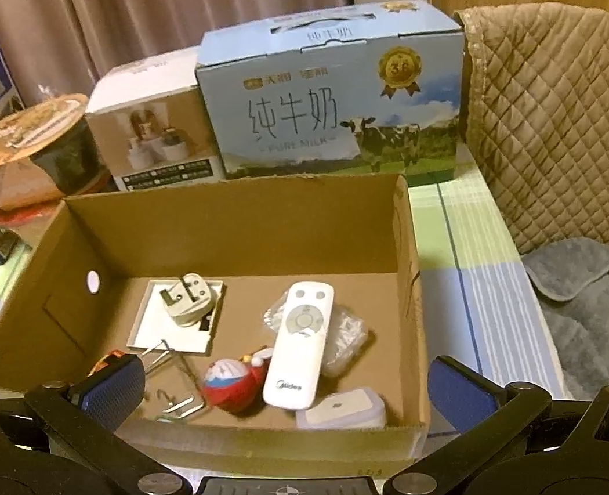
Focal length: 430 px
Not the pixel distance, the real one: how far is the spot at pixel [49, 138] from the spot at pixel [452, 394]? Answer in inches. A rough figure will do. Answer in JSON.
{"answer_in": 18}

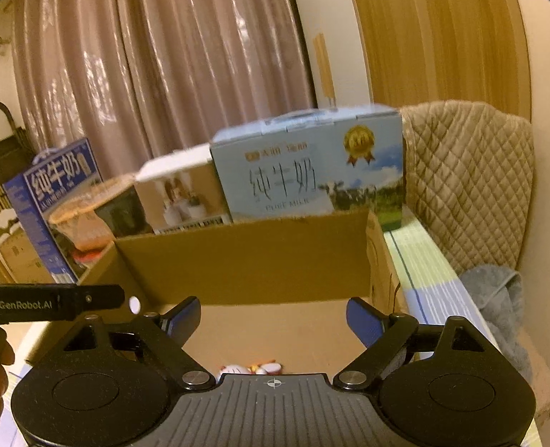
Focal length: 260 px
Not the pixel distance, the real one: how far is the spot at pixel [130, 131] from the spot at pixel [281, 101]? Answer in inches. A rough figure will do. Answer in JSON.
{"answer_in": 32}

